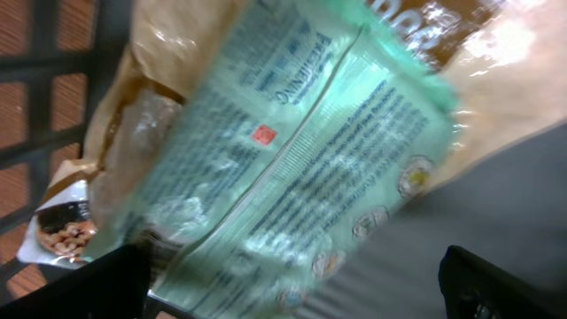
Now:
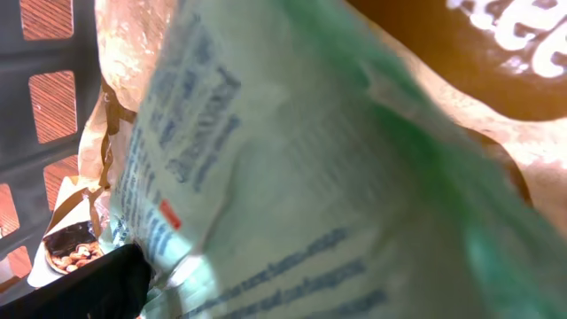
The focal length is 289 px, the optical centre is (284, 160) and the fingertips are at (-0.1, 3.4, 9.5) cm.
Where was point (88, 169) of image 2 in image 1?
[92, 150]
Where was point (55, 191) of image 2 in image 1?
[52, 173]
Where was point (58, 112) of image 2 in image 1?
[67, 107]
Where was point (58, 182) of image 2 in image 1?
[57, 165]
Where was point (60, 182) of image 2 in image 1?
[59, 164]
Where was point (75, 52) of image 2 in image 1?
[87, 60]
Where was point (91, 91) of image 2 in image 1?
[94, 90]
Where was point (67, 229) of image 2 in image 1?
[59, 206]
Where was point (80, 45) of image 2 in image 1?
[91, 55]
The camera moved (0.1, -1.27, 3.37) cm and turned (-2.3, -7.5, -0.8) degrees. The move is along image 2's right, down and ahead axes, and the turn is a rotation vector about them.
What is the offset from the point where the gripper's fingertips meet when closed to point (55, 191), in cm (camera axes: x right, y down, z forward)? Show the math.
Same point in image 1: (52, 173)
Lens distortion: small
Corrected for the turn = (52, 173) rotated by (2.3, 7.5, 0.8) degrees = (109, 158)
Parallax in x = 109 − 55 = 54 px
Pixels from centre = 109 − 284 = -175 px
Depth = (focal length × move right − pixels from centre × move ahead) / parallax = (289 × 0.1 − (-175) × 3.37) / 54 = (28.9 − (-589.75)) / 54 = 618.65 / 54 = 11.5 cm
Right of the camera ≈ -9.3 cm
Down from the camera ≈ 1.3 cm
From the fingertips = (right, down, depth) − fingertips = (-9.3, 1.3, 11.5) − (-0.1, 3.4, 9.5) = (-9.2, -2.1, 2.0) cm
Is that point where the fingertips would close? no
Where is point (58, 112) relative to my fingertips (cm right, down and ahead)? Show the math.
Same point in image 1: (67, 107)
Lens distortion: small
Corrected for the turn = (67, 107) rotated by (2.3, 7.5, 0.8) degrees = (120, 97)
Parallax in x = 120 − 58 = 62 px
Pixels from centre = 120 − 284 = -164 px
Depth = (focal length × move right − pixels from centre × move ahead) / parallax = (289 × 0.1 − (-164) × 3.37) / 62 = (28.9 − (-552.68)) / 62 = 581.58 / 62 = 9.4 cm
Right of the camera ≈ -7.5 cm
Down from the camera ≈ -1.6 cm
From the fingertips = (right, down, depth) − fingertips = (-7.5, -1.6, 9.4) − (-0.1, 3.4, 9.5) = (-7.4, -5.0, -0.1) cm
Is that point where the fingertips would close? no
